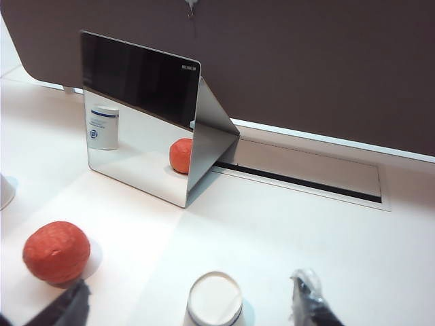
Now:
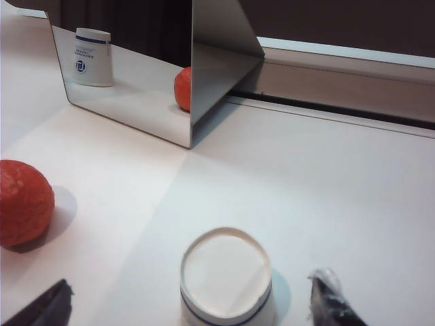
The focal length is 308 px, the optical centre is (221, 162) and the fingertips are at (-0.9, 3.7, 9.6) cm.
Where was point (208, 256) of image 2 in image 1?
[205, 290]
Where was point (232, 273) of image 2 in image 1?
[219, 299]
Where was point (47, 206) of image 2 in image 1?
[87, 254]
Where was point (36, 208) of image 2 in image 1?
[81, 256]
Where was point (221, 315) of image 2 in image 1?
[213, 323]
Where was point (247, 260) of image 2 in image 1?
[228, 292]
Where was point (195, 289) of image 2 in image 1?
[197, 309]
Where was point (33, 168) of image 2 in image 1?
[77, 227]
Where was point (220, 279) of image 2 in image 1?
[212, 303]
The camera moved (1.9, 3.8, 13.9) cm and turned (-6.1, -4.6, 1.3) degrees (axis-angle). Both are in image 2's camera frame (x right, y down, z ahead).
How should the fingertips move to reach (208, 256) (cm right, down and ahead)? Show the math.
In image 1: (205, 290)
Lens distortion: small
With the camera's turn undone = (205, 290) rotated by (6.1, 4.6, -1.3) degrees = (232, 253)
Parallax in x = 232 − 208 = 24 px
Pixels from centre = 232 − 221 = 11 px
Depth = (focal length × move right − pixels from centre × move ahead) ÷ parallax = (308 × 1.9 − 11 × 13.9) ÷ 24 = (585.2 − 152.9) ÷ 24 = 432.3 ÷ 24 = 18.0 cm
Right of the camera = (x − centre x) × depth ÷ focal length = (208 − 221) × 18.0 ÷ 308 = -0.8 cm
Down from the camera = (y − centre y) × depth ÷ focal length = (256 − 162) × 18.0 ÷ 308 = 5.5 cm
From the fingertips = (right, down, depth) − fingertips = (-0.8, 5.5, 18.0) − (-0.9, 3.7, 9.6) = (0.1, 1.8, 8.4) cm
Between the fingers? no
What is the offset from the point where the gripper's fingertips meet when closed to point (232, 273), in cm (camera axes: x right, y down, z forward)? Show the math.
In image 1: (219, 299)
Lens distortion: small
With the camera's turn undone = (219, 299) rotated by (6.1, 4.6, -1.3) degrees = (246, 261)
Parallax in x = 246 − 232 = 14 px
Pixels from centre = 246 − 221 = 25 px
Depth = (focal length × move right − pixels from centre × move ahead) ÷ parallax = (308 × 1.9 − 25 × 13.9) ÷ 14 = (585.2 − 347.5) ÷ 14 = 237.7 ÷ 14 = 17.0 cm
Right of the camera = (x − centre x) × depth ÷ focal length = (232 − 221) × 17.0 ÷ 308 = 0.6 cm
Down from the camera = (y − centre y) × depth ÷ focal length = (273 − 162) × 17.0 ÷ 308 = 6.1 cm
From the fingertips = (right, down, depth) − fingertips = (0.6, 6.1, 17.0) − (-0.9, 3.7, 9.6) = (1.5, 2.4, 7.4) cm
Between the fingers? no
